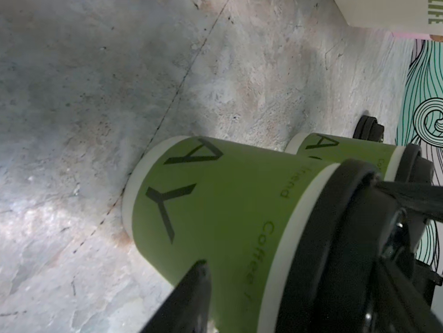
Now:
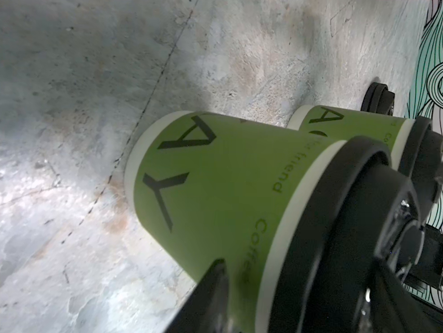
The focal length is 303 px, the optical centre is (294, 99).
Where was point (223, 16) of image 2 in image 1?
[232, 45]
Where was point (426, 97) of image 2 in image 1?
[413, 132]
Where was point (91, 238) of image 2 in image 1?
[100, 250]
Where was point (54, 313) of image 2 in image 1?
[58, 326]
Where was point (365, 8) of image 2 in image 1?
[356, 45]
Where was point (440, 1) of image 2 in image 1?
[424, 42]
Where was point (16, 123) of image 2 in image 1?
[48, 131]
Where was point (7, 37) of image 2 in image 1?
[51, 52]
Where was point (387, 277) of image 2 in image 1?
on the gripper
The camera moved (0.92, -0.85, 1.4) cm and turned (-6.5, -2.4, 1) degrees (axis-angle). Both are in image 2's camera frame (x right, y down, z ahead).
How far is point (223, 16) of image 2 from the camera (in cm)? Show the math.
Same point in image 1: (232, 45)
Lens distortion: small, but non-square pixels can throw off triangulation
Estimated depth ≈ 18.2 cm
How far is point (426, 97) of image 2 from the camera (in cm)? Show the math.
Same point in image 1: (413, 132)
Lens distortion: small
With the camera's turn undone = (413, 132) rotated by (6.5, 2.4, -1) degrees = (427, 96)
Shift in x = 427 − 426 = 1 px, too small to triangulate
Estimated depth ≈ 77.7 cm
